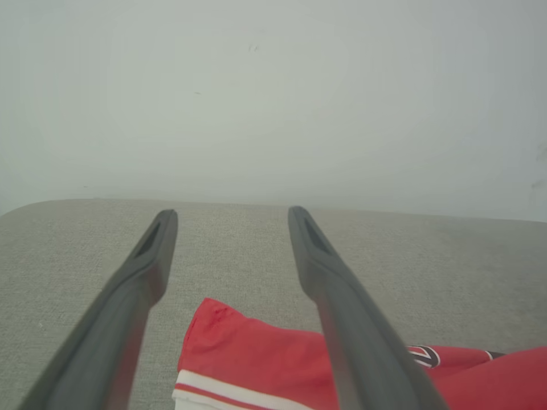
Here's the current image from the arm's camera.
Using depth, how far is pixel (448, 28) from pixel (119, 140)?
71.0 cm
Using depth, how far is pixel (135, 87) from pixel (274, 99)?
28.7 cm
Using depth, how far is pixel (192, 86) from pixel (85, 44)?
21.9 cm
